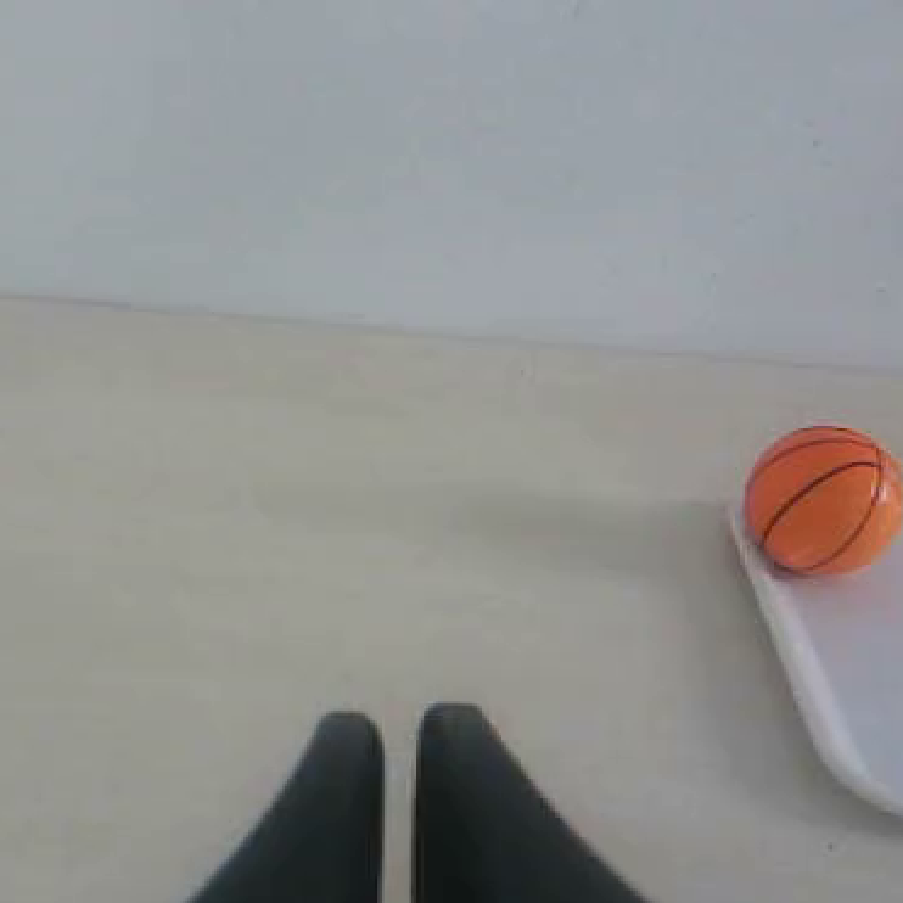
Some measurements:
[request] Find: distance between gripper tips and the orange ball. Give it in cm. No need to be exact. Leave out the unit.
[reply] 38
